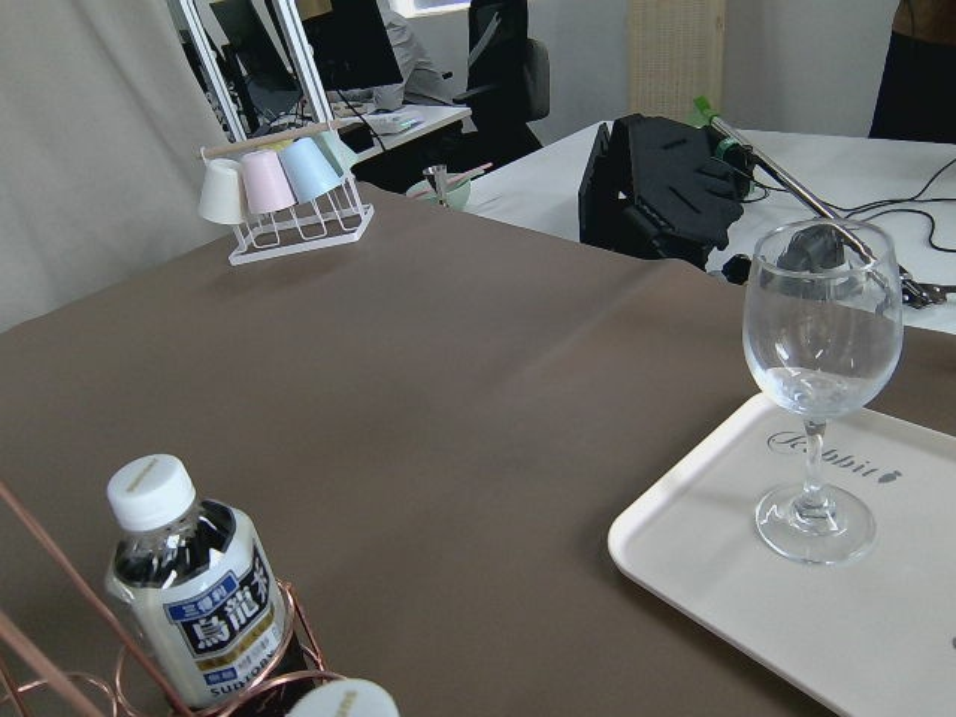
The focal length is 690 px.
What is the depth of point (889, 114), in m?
1.41
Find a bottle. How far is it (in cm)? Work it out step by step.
Pixel: (190, 574)
Edge pixels: (119, 469), (259, 672)
Size in pixels = sqrt((259 - 119)^2 + (672 - 469)^2) = 247 px
Actual size: about 11.2 cm
Distance = focal length * actual size / size in pixels = 690 * 11.2 / 247 = 31.3 cm
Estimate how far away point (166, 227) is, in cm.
180.3
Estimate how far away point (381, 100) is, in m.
2.45
